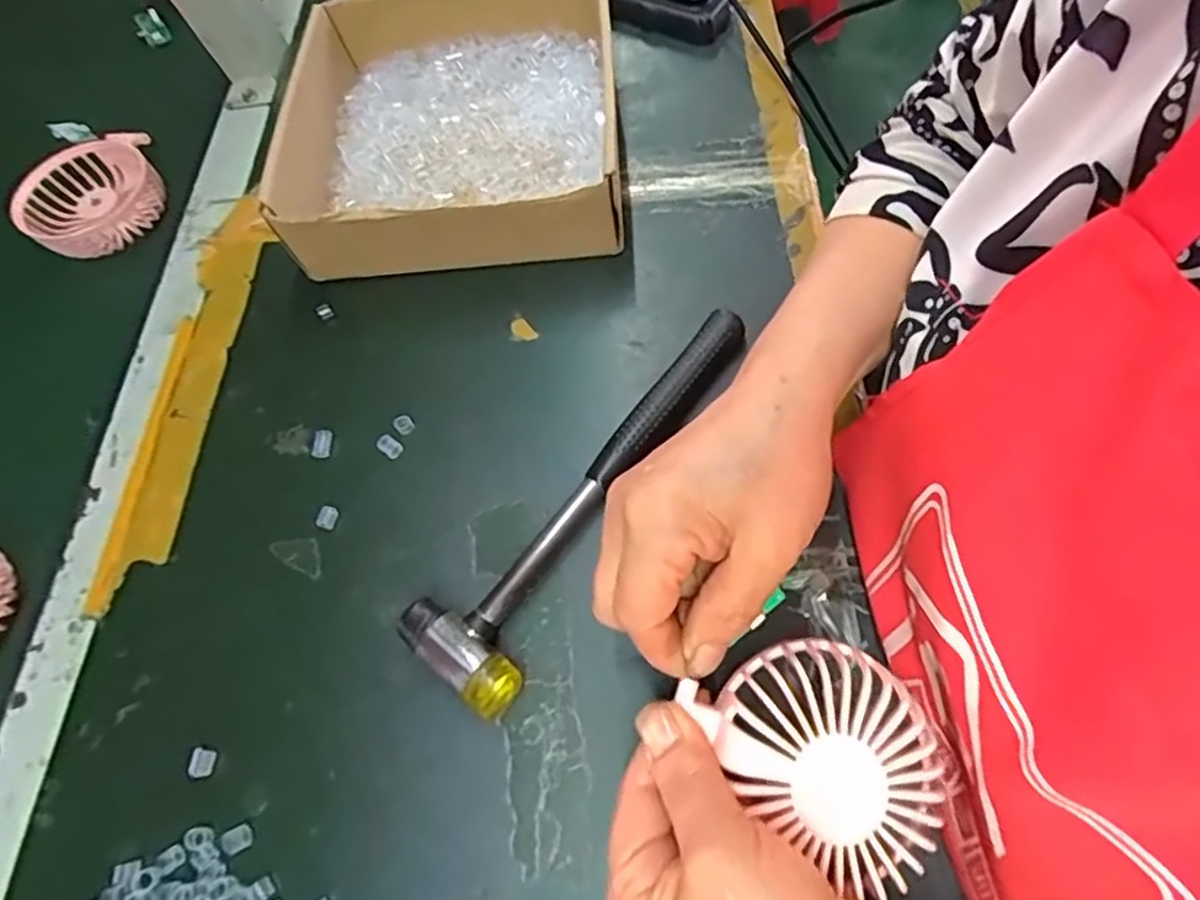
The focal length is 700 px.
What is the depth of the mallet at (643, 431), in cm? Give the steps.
Edge pixels: (744, 330), (418, 656)
Physical size ~ 24.2 cm
Size in pixels = sqrt((744 - 418)**2 + (656 - 330)**2) = 461 px
Distance from the camera = focal length * physical size / size in pixels = 700 * 24.2 / 461 = 36.7 cm
